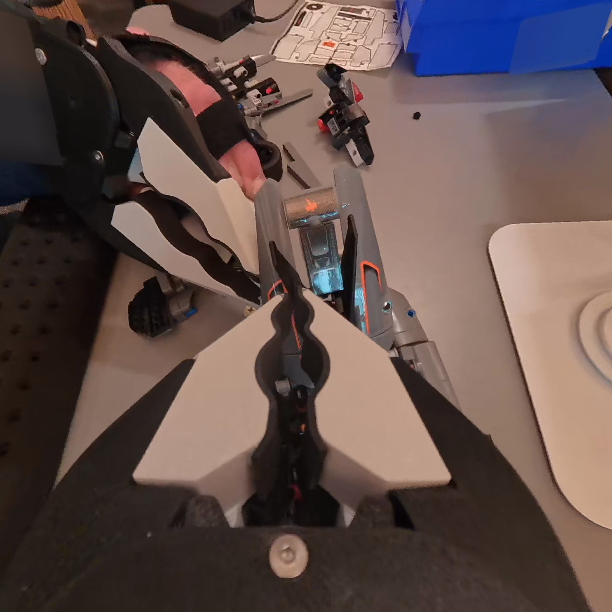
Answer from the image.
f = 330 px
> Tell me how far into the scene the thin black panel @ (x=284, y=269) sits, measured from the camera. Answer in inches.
5.9 inches
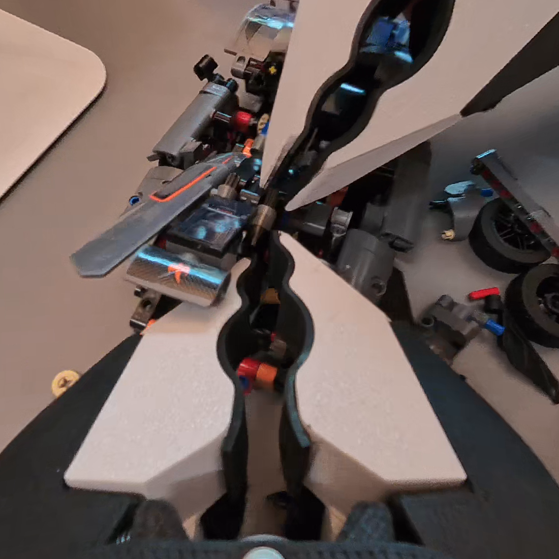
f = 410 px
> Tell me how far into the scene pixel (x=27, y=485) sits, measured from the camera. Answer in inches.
2.4 inches
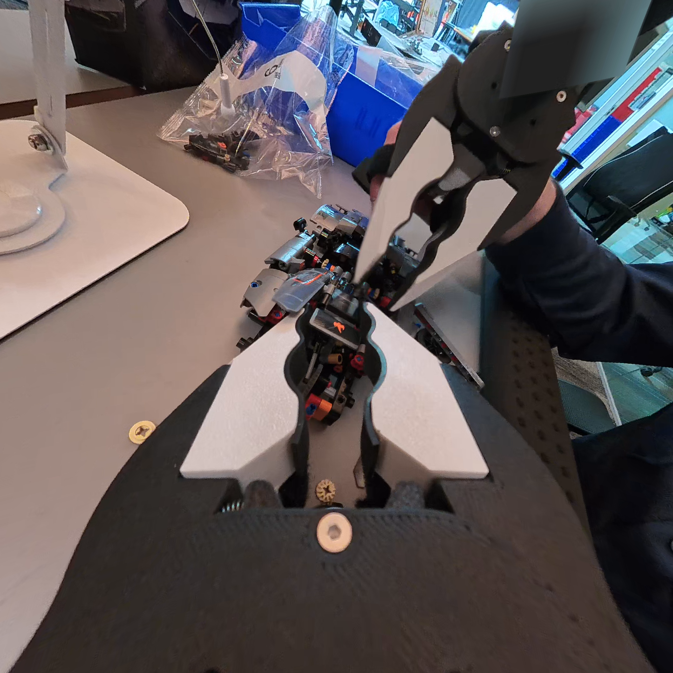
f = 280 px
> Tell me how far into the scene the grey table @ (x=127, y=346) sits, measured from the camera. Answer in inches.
7.3 inches
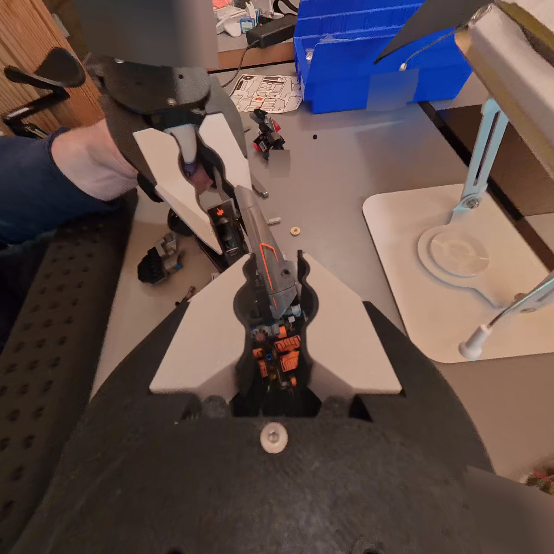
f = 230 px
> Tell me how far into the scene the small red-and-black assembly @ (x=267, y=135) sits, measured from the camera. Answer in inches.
14.7 inches
